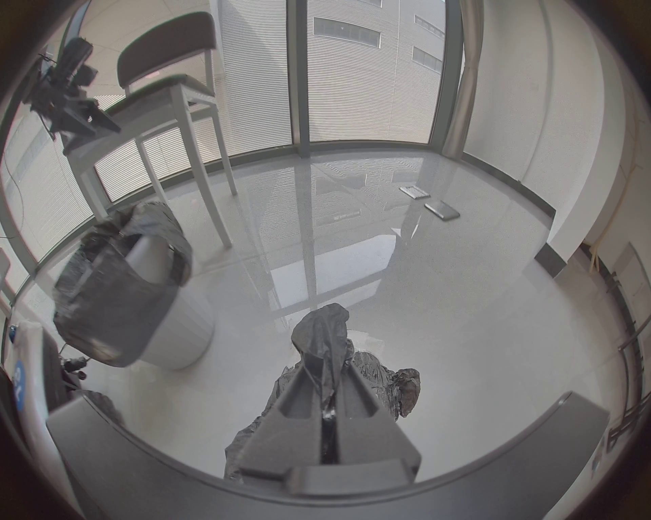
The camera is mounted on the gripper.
I'd like the distance from the camera to point <198, 193>. Answer in a sentence.
Answer:
Point <198, 193> is at a depth of 52.1 cm.
